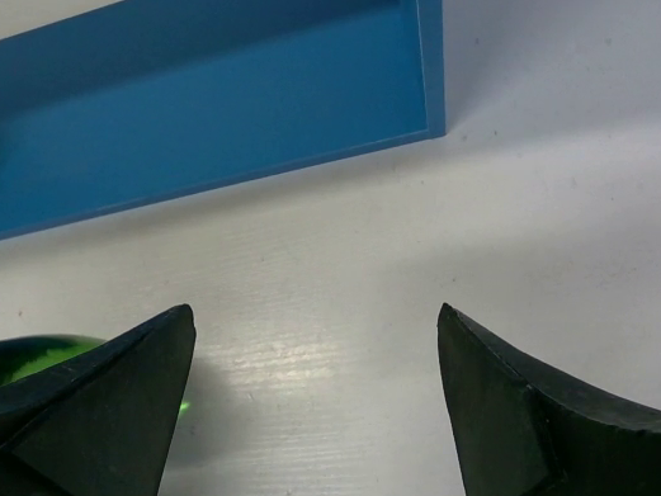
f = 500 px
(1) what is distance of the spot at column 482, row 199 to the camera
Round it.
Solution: 13 inches.
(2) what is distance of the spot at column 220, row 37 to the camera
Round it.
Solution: 16 inches.
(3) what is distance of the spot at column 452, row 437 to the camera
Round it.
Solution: 11 inches.
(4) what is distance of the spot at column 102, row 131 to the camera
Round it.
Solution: 16 inches.
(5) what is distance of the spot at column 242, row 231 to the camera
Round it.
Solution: 14 inches.
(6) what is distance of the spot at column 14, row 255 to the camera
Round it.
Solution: 16 inches.
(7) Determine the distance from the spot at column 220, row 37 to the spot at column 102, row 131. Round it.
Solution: 5 inches.
